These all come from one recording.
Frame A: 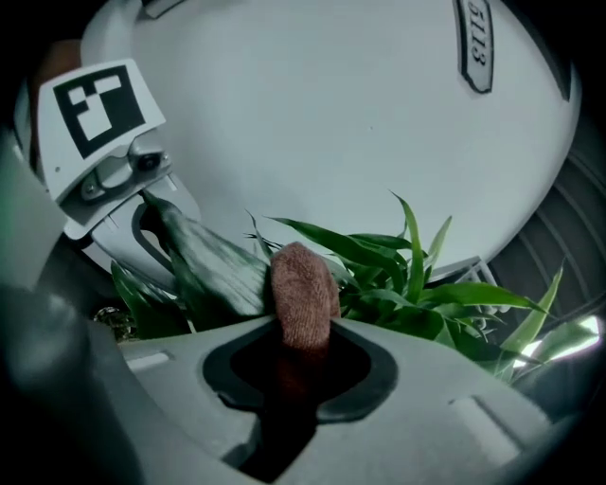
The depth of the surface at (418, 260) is 14.0 cm.
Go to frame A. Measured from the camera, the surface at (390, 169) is 23.8 cm away.
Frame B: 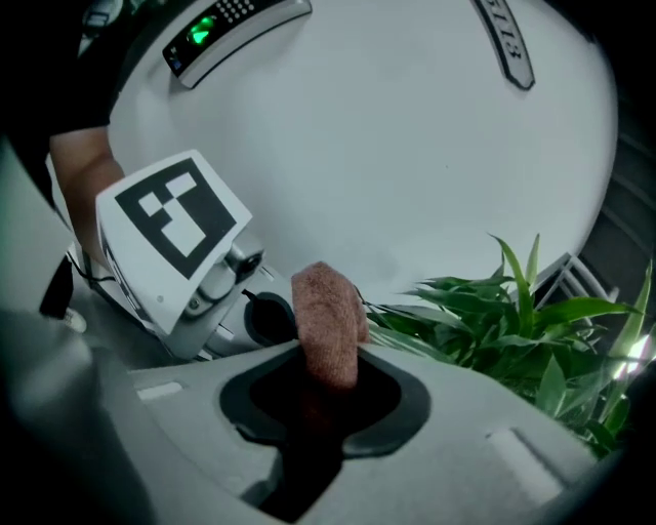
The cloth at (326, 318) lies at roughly 8.5 cm from the camera.
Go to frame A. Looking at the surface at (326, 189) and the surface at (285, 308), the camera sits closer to the surface at (285, 308).
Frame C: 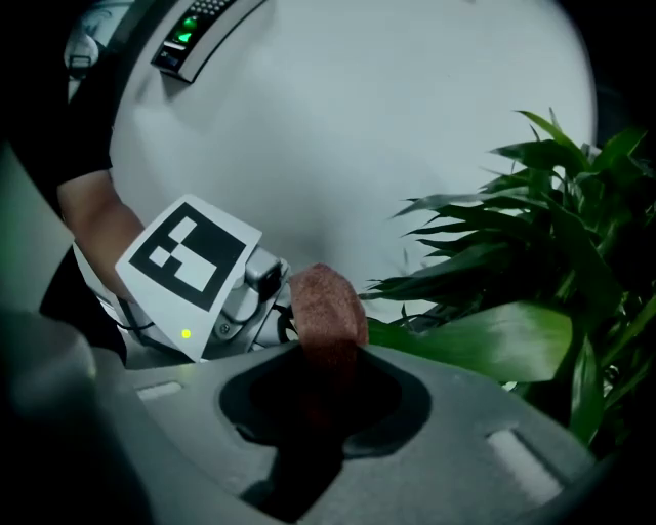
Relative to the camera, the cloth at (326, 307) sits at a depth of 8.7 cm.
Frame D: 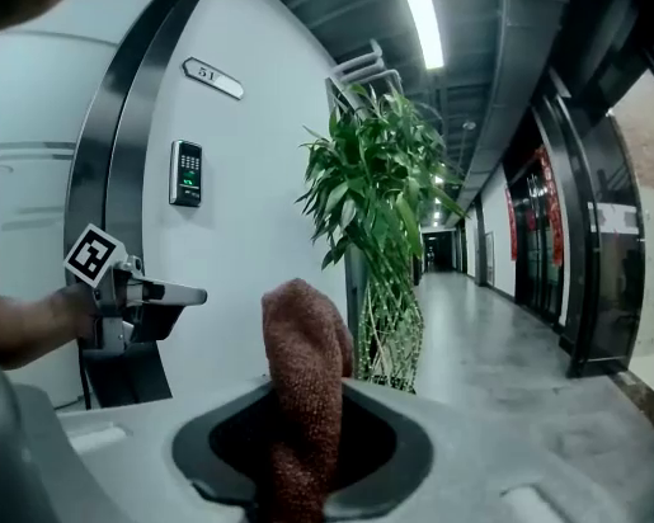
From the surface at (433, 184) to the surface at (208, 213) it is 68.0 cm.
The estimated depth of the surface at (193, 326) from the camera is 42.4 cm.
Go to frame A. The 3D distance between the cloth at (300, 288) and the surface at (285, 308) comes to 1.6 cm.
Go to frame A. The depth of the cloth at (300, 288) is 8.8 cm.
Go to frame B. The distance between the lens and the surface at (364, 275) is 33.7 cm.
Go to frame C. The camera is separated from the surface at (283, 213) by 26.1 cm.
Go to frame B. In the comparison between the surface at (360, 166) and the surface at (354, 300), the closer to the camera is the surface at (354, 300).
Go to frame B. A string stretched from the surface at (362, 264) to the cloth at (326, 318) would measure 24.0 cm.
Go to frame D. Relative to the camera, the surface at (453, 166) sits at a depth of 374.8 cm.
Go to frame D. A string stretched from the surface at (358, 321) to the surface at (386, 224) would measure 100.2 cm.
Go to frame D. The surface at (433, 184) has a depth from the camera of 54.5 cm.
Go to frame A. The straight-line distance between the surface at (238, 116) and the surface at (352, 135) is 18.2 cm.
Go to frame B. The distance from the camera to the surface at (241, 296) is 11.1 cm.
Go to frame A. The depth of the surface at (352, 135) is 19.5 cm.
